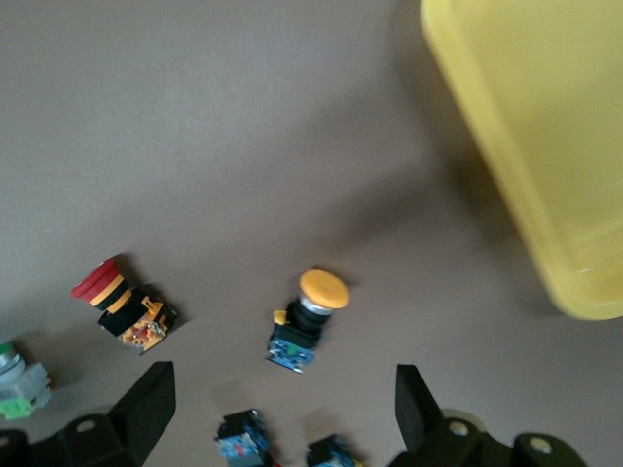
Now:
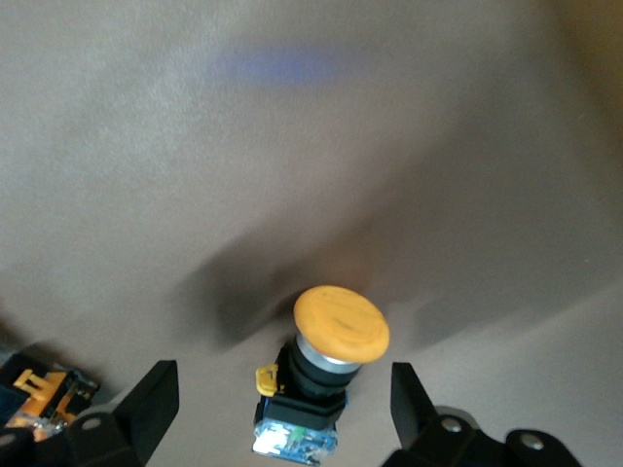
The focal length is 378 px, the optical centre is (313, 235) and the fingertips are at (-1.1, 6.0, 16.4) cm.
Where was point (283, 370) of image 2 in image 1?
[289, 313]
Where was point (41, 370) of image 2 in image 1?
[151, 298]
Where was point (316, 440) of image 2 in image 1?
[302, 355]
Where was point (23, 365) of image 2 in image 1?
[143, 294]
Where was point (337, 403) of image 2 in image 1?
[317, 333]
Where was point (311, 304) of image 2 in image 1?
[309, 277]
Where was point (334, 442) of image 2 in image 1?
[312, 357]
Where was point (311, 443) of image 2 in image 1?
[299, 357]
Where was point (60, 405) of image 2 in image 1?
[160, 319]
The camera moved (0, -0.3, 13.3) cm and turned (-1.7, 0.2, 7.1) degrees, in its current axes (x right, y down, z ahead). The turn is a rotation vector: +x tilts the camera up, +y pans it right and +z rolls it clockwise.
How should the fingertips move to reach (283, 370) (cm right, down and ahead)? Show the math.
Match in image 1: (289, 313)
Lens distortion: small
Corrected for the turn = (289, 313) rotated by (1.7, -0.2, -7.1) degrees = (297, 304)
Shift in y = 304 - 370 = -66 px
Pixels from centre = 304 - 235 = 69 px
Depth = (focal length * move down - pixels from centre * move ahead) / shift = (378 * (-0.3) - 69 * 13.3) / (-66) = (-113.4 - 917.7) / (-66) = -1031.1 / (-66) = 15.6 cm
Right of the camera = (x - centre x) * depth / focal length = (283 - 313) * 15.6 / 378 = -1.2 cm
Down from the camera = (y - centre y) * depth / focal length = (370 - 235) * 15.6 / 378 = 5.6 cm
Offset = (right, down, depth) - fingertips = (-1.2, 5.6, 15.6) - (-1.1, 6.0, 16.4) = (-0.1, -0.4, -0.8) cm
Would the fingertips close on that exact spot? yes
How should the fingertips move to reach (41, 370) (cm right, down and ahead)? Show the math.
Match in image 1: (151, 298)
Lens distortion: small
Corrected for the turn = (151, 298) rotated by (1.7, -0.2, -7.1) degrees = (159, 306)
Shift in x = 159 - 41 = 118 px
Pixels from centre = 159 - 313 = -154 px
Depth = (focal length * move right - pixels from centre * move ahead) / shift = (378 * 0 - (-154) * 13.3) / 118 = (0 - (-2048.2)) / 118 = 2048.2 / 118 = 17.4 cm
Right of the camera: about -12.7 cm
Down from the camera: about 6.3 cm
Offset = (right, down, depth) - fingertips = (-12.7, 6.3, 17.4) - (-1.1, 6.0, 16.4) = (-11.6, 0.3, 1.0) cm
Would the fingertips close on that exact spot? no
